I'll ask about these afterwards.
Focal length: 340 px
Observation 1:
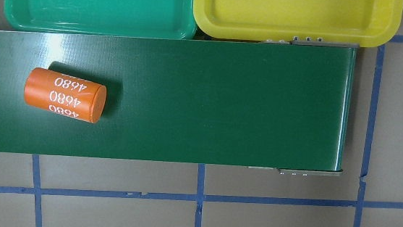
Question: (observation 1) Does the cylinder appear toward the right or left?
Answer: left

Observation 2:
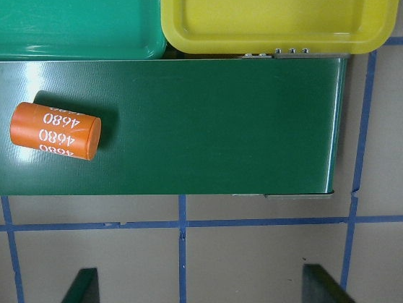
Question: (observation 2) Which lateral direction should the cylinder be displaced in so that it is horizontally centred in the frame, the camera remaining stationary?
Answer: right

